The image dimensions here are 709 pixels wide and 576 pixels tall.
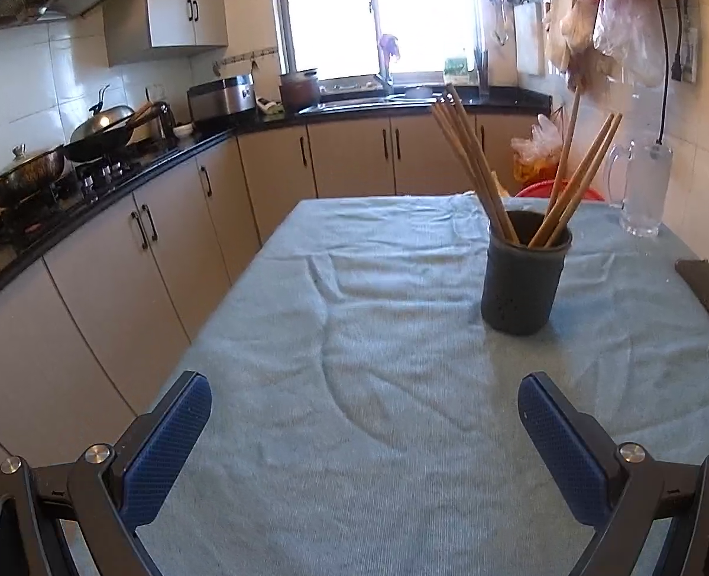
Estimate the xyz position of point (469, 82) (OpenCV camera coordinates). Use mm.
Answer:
(632, -1133, 1712)

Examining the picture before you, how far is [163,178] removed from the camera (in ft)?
3.534

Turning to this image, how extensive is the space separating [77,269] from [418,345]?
0.882 m

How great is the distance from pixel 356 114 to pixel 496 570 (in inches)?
61.31

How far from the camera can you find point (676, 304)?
0.318 meters

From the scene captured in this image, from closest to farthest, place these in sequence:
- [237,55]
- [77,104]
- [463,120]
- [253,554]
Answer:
[253,554] < [463,120] < [77,104] < [237,55]

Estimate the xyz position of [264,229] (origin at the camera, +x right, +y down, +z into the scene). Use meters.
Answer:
(-0.464, -0.300, 1.820)

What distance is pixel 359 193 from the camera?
1.624 m

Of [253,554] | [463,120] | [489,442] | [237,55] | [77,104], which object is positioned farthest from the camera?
[237,55]

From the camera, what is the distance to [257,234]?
72.29 inches

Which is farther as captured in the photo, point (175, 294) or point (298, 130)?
point (298, 130)

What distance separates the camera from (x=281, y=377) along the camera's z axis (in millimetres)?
320

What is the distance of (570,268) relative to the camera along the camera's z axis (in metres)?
0.411

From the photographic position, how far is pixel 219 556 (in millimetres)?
179

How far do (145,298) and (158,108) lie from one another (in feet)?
2.145

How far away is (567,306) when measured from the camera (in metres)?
0.355

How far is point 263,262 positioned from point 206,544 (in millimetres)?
378

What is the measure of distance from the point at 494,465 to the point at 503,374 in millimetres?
92

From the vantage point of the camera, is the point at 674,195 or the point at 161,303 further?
the point at 161,303

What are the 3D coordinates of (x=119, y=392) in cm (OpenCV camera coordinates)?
(-69.6, 31.8, 88.3)

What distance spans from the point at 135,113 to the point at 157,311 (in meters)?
0.732

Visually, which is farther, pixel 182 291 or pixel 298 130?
pixel 298 130

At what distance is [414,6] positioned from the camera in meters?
1.568
